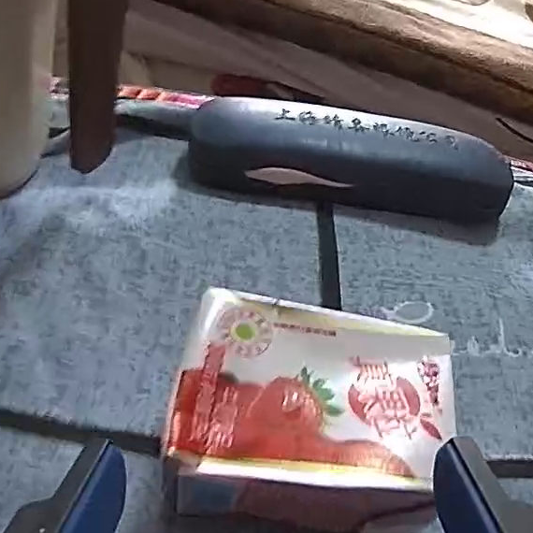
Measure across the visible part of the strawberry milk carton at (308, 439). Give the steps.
Actual size ≈ 5.7 cm
Opposite edges: (292, 522), (333, 311)
Apparent size = √((333 - 292)² + (522 - 311)²) = 215 px
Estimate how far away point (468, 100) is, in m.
0.54
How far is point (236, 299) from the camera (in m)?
0.15
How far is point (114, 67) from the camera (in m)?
0.18
